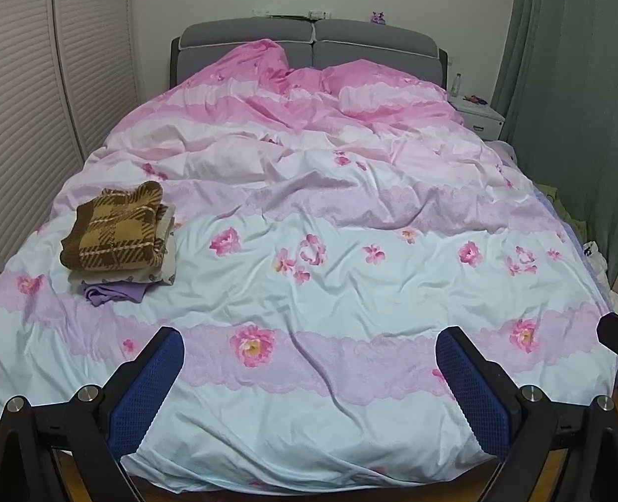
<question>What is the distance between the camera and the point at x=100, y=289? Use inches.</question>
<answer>~20.6 in</answer>
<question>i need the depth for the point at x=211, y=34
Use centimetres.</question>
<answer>~159.4 cm</answer>
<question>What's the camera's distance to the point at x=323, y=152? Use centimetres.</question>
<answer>~78.7 cm</answer>
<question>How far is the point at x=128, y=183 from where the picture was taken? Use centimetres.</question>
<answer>~72.6 cm</answer>
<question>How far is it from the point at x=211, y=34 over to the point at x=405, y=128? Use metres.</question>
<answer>~1.570 m</answer>
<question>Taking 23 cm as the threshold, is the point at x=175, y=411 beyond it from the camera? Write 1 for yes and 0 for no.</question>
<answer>1</answer>
